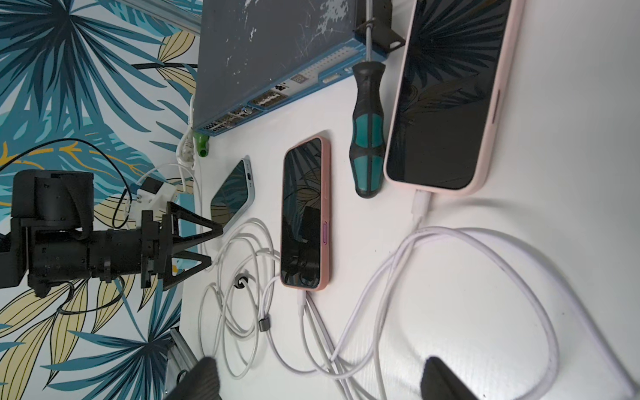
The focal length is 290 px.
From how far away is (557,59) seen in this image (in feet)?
0.533

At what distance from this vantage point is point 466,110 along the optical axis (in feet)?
0.619

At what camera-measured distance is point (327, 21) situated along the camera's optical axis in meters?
0.258

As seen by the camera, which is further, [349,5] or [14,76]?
[14,76]

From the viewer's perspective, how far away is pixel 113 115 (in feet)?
2.130

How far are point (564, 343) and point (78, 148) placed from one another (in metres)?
0.808

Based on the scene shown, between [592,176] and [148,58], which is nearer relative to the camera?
[592,176]

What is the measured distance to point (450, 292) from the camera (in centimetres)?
19.6

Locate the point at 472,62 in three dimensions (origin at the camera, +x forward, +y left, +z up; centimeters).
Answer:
(18.9, -9.8, 8.3)

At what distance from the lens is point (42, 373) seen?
1.915 ft

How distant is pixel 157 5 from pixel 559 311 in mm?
875

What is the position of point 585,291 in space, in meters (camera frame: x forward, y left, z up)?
(0.144, -0.132, -0.043)

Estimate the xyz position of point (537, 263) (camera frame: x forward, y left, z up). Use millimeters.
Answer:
(159, -120, -33)

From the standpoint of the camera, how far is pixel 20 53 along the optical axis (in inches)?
21.84

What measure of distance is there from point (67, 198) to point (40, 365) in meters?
0.549

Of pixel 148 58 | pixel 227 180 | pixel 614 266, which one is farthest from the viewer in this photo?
pixel 148 58

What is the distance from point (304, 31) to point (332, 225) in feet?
0.590

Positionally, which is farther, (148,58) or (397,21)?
(148,58)

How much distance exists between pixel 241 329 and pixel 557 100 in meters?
0.432

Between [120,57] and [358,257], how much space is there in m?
0.717

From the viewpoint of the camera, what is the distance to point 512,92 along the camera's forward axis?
0.178 metres

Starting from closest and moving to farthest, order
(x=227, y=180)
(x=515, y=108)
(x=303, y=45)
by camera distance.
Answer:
(x=515, y=108) → (x=303, y=45) → (x=227, y=180)

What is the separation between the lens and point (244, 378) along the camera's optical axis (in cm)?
40.7
